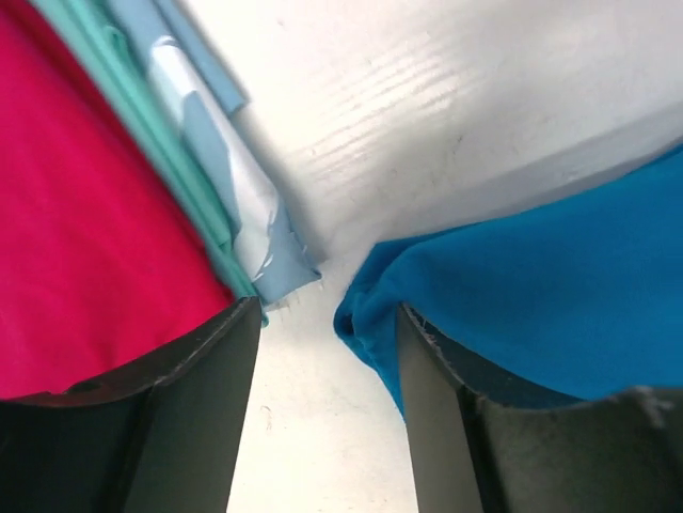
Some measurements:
Swinging the camera right or left: which one points it more at the blue cloth at pixel column 562, row 291?

Right.

The blue cloth at pixel column 562, row 291 lands on which side, right or left, if the image is flipped side-to-side?

Left.

